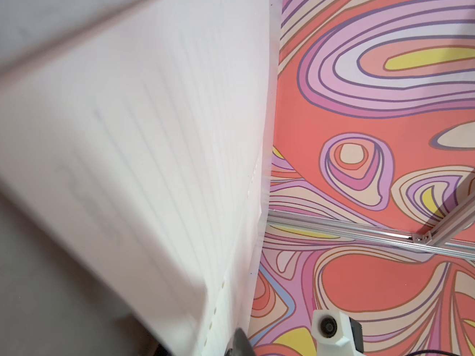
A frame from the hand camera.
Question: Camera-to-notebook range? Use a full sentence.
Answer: Measured from the camera, the notebook is 1.8 inches away.

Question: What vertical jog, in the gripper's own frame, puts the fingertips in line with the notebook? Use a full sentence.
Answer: Measured in the wrist cam image, the notebook's vertical distance from the end effector's aim line is 3.1 inches up.

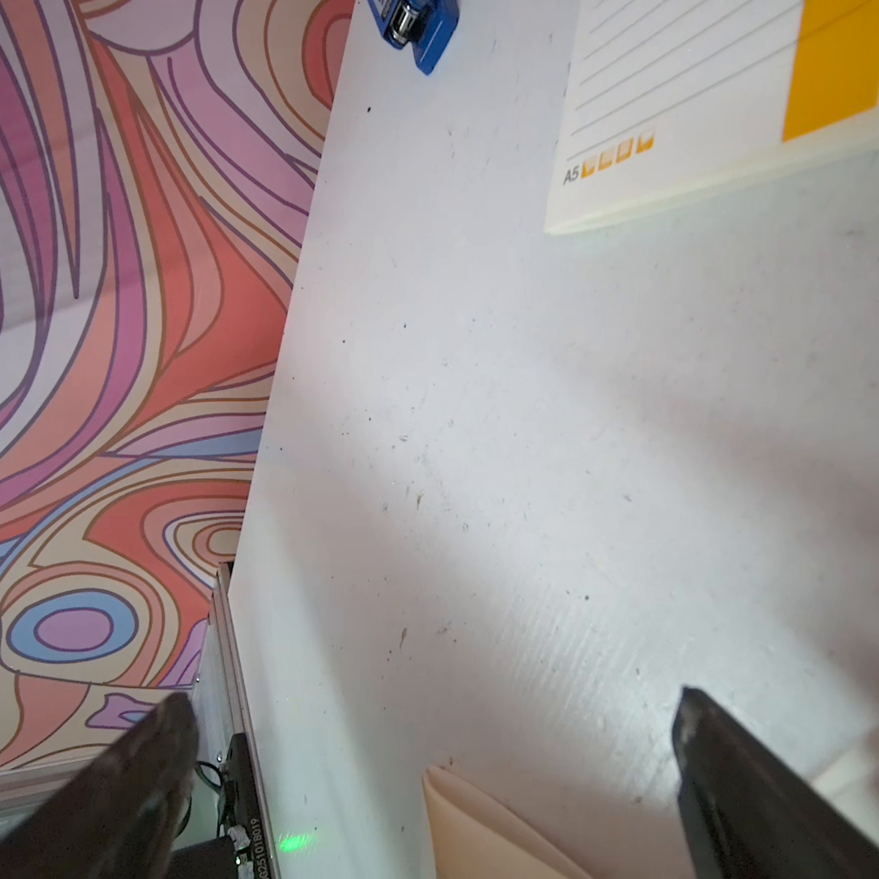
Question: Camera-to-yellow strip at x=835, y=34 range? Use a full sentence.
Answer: Measured from the camera, the yellow strip at x=835, y=34 is 4.4 inches away.

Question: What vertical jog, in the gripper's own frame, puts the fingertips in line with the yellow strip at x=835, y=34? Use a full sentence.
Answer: Measured in the wrist cam image, the yellow strip at x=835, y=34's vertical distance from the end effector's aim line is 4.5 inches up.

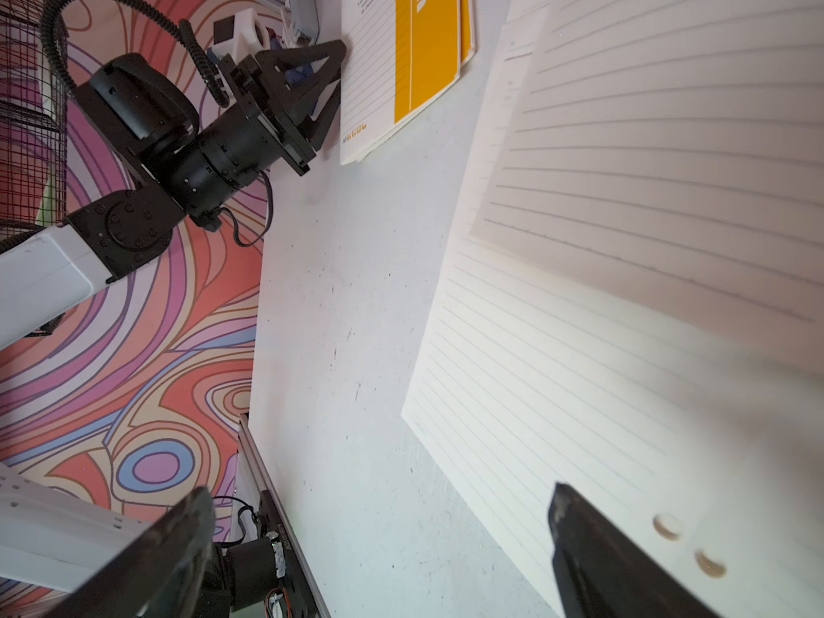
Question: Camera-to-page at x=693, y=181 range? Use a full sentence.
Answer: Measured from the camera, the page at x=693, y=181 is 4.7 inches away.

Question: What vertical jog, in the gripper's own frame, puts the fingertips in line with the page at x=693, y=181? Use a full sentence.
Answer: Measured in the wrist cam image, the page at x=693, y=181's vertical distance from the end effector's aim line is 2.8 inches up.

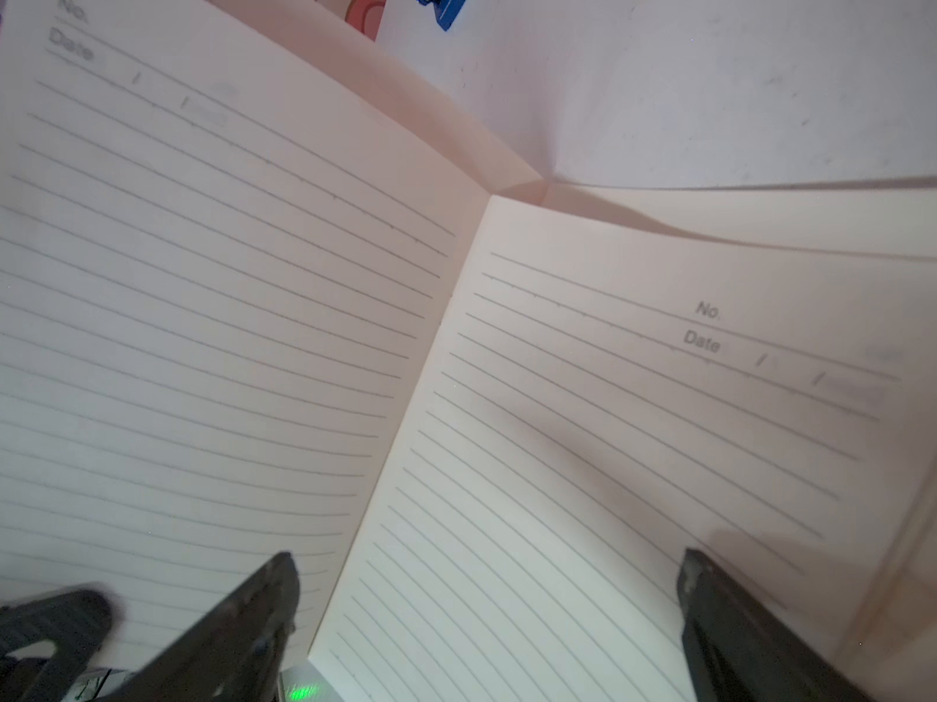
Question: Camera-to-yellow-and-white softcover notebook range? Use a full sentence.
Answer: Measured from the camera, the yellow-and-white softcover notebook is 5.6 inches away.

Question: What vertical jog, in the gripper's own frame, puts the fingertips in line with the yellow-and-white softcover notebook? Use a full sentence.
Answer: Measured in the wrist cam image, the yellow-and-white softcover notebook's vertical distance from the end effector's aim line is 1.0 inches up.

